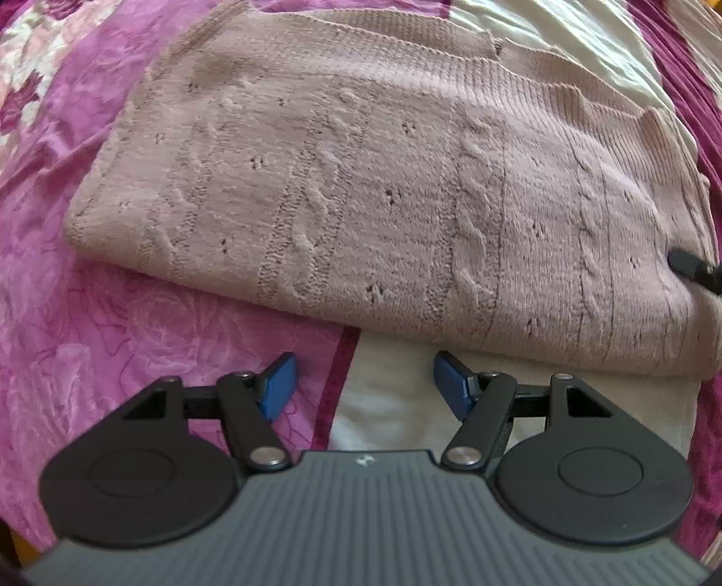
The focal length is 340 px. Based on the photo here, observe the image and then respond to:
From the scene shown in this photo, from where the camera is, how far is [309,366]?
16.4 cm

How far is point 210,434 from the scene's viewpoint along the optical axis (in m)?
0.148

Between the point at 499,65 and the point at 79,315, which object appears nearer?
the point at 79,315

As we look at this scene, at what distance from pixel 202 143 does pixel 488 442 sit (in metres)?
0.206

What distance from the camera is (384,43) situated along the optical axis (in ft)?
0.684

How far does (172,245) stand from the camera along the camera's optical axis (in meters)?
0.156

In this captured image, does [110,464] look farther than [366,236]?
No

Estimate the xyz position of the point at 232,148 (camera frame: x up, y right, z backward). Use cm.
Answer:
(7.6, -7.9, -17.5)

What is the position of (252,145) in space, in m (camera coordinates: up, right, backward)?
(0.077, -0.067, -0.176)

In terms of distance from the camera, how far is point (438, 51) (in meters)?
0.210

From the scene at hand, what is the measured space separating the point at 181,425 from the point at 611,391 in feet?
0.712

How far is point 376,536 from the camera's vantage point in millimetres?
41

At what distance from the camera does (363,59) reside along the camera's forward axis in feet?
0.662

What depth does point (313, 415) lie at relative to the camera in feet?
0.516

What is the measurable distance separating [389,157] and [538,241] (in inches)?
3.51

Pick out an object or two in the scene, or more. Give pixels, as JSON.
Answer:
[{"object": "pale pink cable-knit sweater", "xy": [361, 203]}]

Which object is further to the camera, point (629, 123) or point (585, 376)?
point (629, 123)
